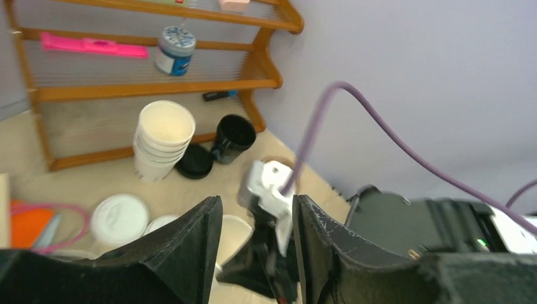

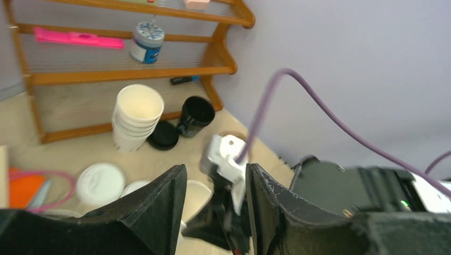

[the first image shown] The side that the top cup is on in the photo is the left.
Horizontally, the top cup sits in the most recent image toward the left.
